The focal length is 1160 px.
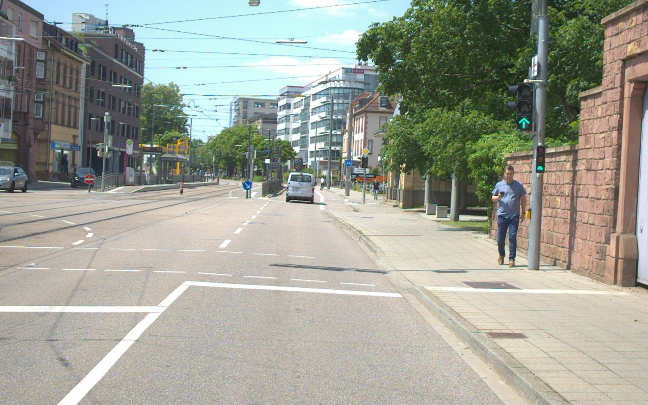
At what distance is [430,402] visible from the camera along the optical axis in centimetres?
780

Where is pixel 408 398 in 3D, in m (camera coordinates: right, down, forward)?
(0.60, 1.37, 7.97)

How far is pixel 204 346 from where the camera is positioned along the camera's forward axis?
9828 millimetres

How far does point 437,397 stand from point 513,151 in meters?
18.7

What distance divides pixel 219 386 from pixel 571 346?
324cm

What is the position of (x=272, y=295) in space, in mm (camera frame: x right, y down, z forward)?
(-600, 1167, 14069)

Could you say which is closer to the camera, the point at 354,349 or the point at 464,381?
the point at 464,381

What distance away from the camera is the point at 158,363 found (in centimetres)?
885

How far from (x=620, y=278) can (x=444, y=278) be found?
8.60 ft

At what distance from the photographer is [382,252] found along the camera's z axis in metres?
24.0

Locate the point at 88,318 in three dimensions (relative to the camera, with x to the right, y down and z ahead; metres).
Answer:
(-2.32, 1.18, 11.49)

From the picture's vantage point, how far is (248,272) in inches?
675

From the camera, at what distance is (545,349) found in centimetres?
948

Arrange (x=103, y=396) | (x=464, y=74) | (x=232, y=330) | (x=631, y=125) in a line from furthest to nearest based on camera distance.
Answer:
(x=464, y=74) > (x=631, y=125) > (x=232, y=330) > (x=103, y=396)

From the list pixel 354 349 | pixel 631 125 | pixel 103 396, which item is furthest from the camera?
pixel 631 125

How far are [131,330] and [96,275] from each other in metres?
5.30

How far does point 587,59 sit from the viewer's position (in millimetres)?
27288

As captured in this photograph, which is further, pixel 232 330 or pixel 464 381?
pixel 232 330

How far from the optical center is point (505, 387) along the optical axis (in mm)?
8463

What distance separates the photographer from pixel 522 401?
7867 mm

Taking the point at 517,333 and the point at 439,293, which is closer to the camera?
the point at 517,333

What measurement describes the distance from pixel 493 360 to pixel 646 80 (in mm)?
7732

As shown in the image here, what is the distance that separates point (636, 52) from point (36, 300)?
895 cm
